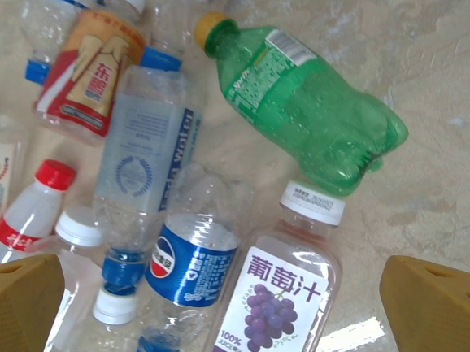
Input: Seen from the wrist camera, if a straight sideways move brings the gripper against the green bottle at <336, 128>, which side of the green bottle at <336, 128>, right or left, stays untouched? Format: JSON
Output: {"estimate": "right"}
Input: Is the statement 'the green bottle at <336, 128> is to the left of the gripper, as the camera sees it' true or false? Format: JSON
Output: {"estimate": "false"}
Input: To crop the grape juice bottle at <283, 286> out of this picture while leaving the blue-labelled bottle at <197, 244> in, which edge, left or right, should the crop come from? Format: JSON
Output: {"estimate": "right"}
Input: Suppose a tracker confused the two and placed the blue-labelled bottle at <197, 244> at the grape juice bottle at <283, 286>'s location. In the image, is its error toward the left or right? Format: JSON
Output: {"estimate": "right"}
